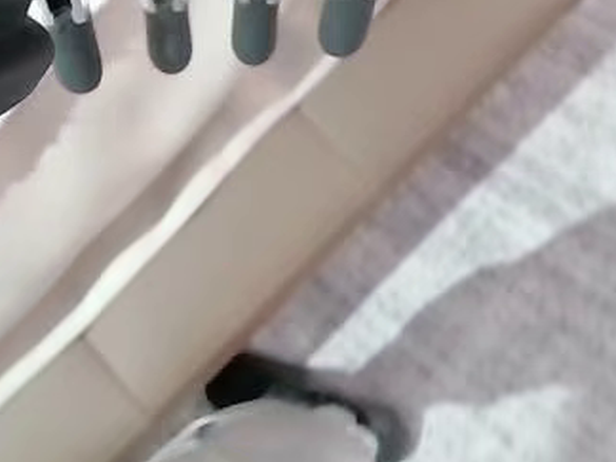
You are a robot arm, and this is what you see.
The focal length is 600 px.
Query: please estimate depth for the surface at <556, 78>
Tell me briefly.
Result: 54.7cm from the camera.
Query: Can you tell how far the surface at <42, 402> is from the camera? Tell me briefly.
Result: Roughly 35.9cm from the viewpoint.
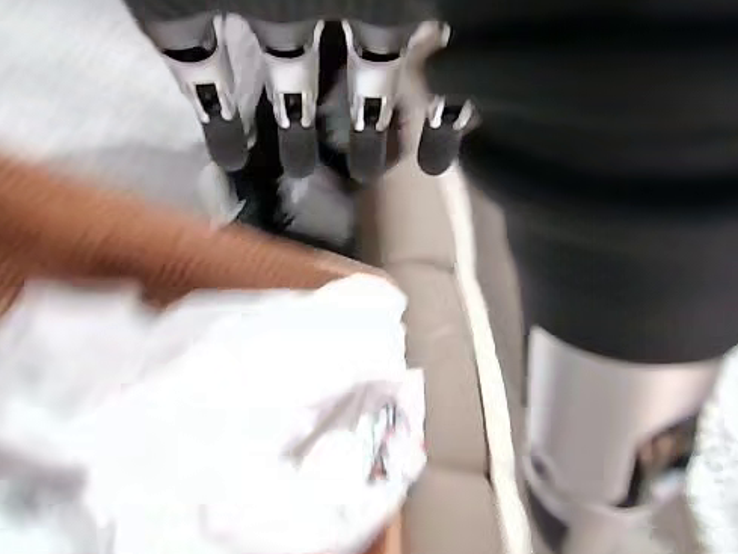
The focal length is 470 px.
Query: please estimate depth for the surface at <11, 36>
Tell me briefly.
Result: 67.5cm from the camera.
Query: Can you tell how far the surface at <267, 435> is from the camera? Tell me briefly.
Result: Roughly 27.3cm from the viewpoint.
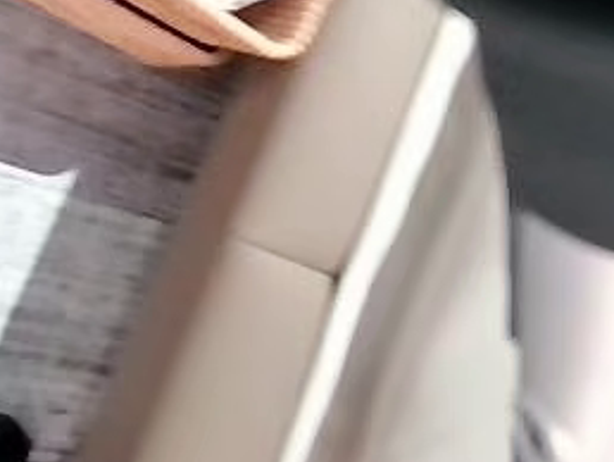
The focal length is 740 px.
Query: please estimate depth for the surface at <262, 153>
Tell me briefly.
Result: 40.7cm from the camera.
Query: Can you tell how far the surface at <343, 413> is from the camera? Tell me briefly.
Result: Roughly 41.3cm from the viewpoint.
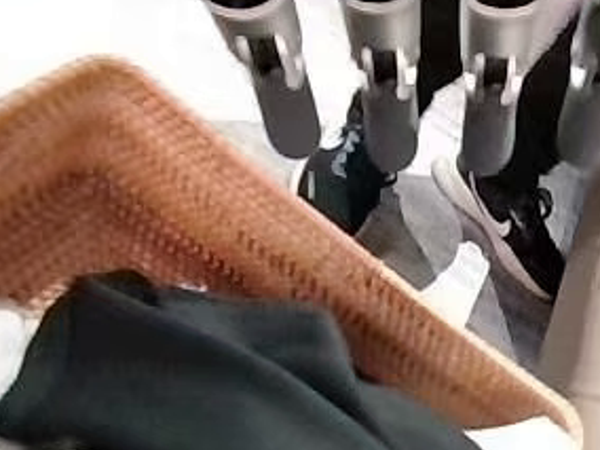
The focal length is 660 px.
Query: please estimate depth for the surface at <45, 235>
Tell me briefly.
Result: 40.8cm from the camera.
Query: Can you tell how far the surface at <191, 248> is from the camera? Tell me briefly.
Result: Roughly 40.7cm from the viewpoint.
